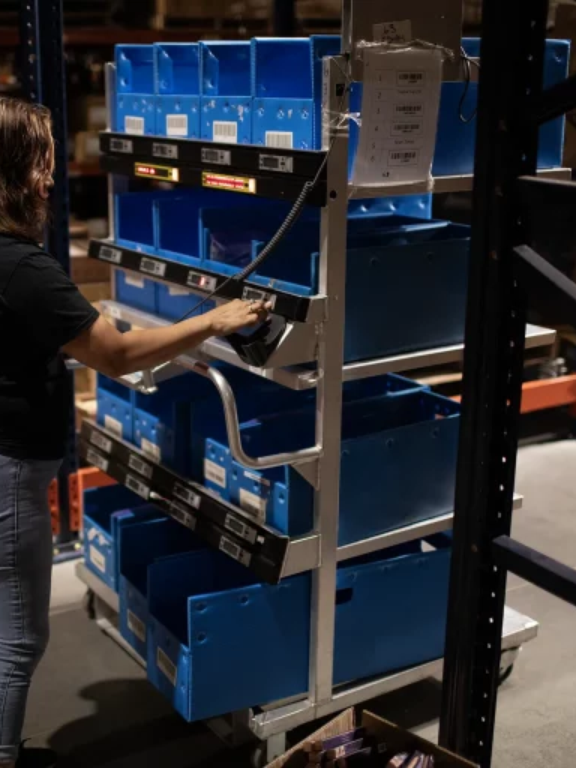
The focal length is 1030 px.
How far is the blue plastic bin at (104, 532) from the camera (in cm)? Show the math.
Edge pixels: (132, 491), (85, 565)
Real size ≈ 29.9 cm
Size in pixels = √((132 - 85)² + (565 - 491)²) = 88 px
Distance = focal length × real size / size in pixels = 1030 × 29.9 / 88 = 350.0 cm
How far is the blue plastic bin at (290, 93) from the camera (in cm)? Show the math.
Edge pixels: (295, 37), (295, 149)
Real size ≈ 28.2 cm
Size in pixels = 149 - 37 = 112 px
Distance = focal length × real size / size in pixels = 1030 × 28.2 / 112 = 259.3 cm
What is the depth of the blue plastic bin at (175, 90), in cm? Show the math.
Edge pixels: (177, 43), (177, 137)
Real size ≈ 28.0 cm
Size in pixels = 137 - 43 = 94 px
Distance = focal length × real size / size in pixels = 1030 × 28.0 / 94 = 306.8 cm
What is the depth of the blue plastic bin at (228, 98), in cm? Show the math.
Edge pixels: (226, 40), (226, 143)
Real size ≈ 27.9 cm
Size in pixels = 143 - 40 = 103 px
Distance = focal length × real size / size in pixels = 1030 × 27.9 / 103 = 279.0 cm
